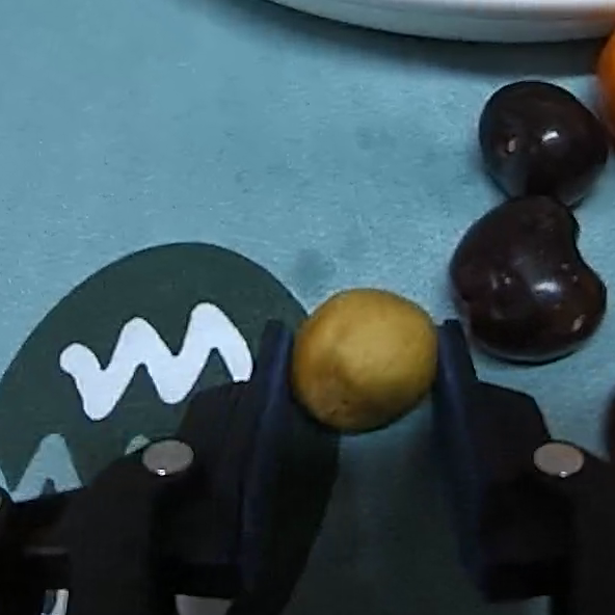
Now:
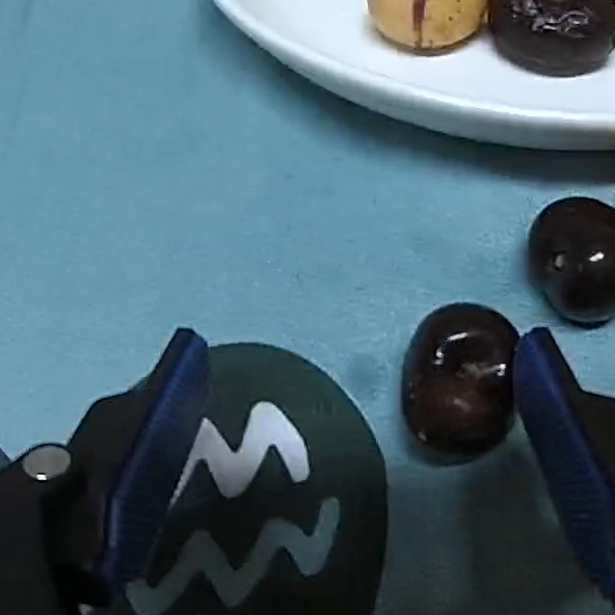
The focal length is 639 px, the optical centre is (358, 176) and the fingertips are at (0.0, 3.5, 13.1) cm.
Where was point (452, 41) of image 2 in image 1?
out of view
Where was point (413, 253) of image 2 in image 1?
[361, 148]
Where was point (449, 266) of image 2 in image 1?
[398, 159]
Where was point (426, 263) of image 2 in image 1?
[374, 156]
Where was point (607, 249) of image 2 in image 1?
[561, 127]
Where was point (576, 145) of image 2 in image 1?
[529, 36]
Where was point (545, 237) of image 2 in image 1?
[496, 120]
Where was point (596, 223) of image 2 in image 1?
[550, 104]
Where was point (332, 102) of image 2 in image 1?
[278, 11]
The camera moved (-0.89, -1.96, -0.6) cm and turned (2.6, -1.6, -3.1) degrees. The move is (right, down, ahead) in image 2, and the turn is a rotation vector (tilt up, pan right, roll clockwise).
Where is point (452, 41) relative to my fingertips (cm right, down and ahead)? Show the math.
Match in image 1: out of view, so can't triangulate
Depth ≈ 20.7 cm
Right of the camera = (x − centre x) × depth / focal length = (452 − 358) × 20.7 / 639 = 3.0 cm
Down from the camera = (y − centre y) × depth / focal length = (41 − 176) × 20.7 / 639 = -4.4 cm
Offset = (right, down, depth) − fingertips = (3.0, -4.4, 20.7) − (0.0, 3.5, 13.1) = (3.0, -7.9, 7.6) cm
If I closed now, would that point be between the fingertips? no
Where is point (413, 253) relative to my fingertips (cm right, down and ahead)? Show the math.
Match in image 1: (361, 148)
Lens distortion: small
Without the rotation = (361, 148) rotated by (-2.6, 1.6, 3.1) degrees = (380, 178)
Parallax in y = 178 − 253 = -75 px
Pixels from centre = 178 − 176 = 2 px
Depth = (focal length × move down − pixels from centre × move ahead) / parallax = (639 × (-1.96) − 2 × (-0.6)) / (-75) = (-1252.44 − (-1.2)) / (-75) = -1251.24 / (-75) = 16.7 cm
Right of the camera = (x − centre x) × depth / focal length = (413 − 358) × 16.7 / 639 = 1.4 cm
Down from the camera = (y − centre y) × depth / focal length = (253 − 176) × 16.7 / 639 = 2.0 cm
Offset = (right, down, depth) − fingertips = (1.4, 2.0, 16.7) − (0.0, 3.5, 13.1) = (1.4, -1.5, 3.6) cm
If I closed now, would that point be between the fingertips? no
